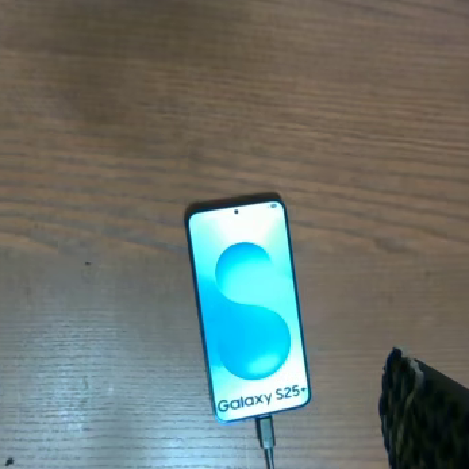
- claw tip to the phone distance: 23 centimeters
